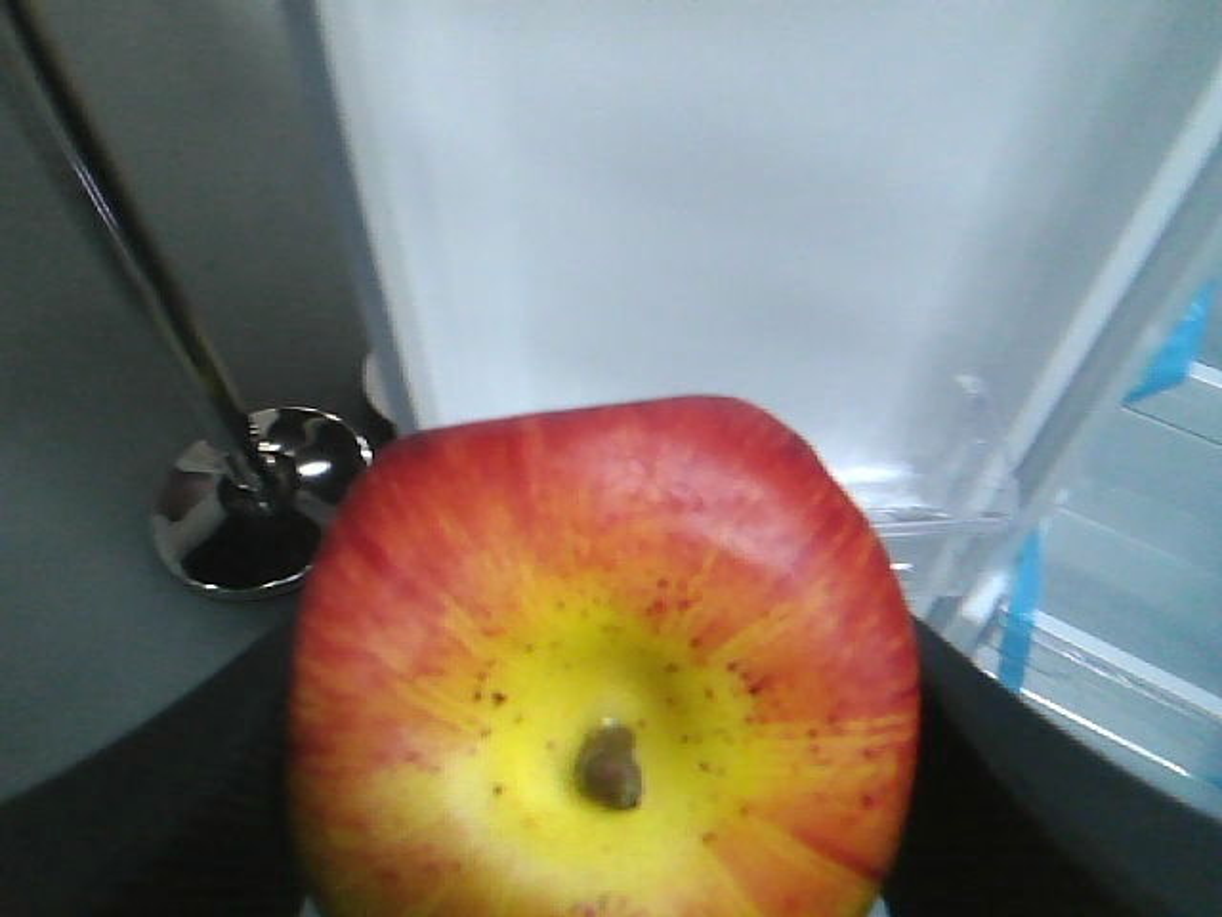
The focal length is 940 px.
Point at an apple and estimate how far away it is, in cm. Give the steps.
Position in the image: (608, 669)
Edge pixels: (296, 657), (917, 657)
Size in the image = 917 - 296 = 621 px
True size: about 5.9 cm
Distance = focal length * true size / size in the image = 940 * 5.9 / 621 = 8.9 cm
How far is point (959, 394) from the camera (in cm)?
50.2
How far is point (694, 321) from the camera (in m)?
0.456
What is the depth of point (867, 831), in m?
0.069
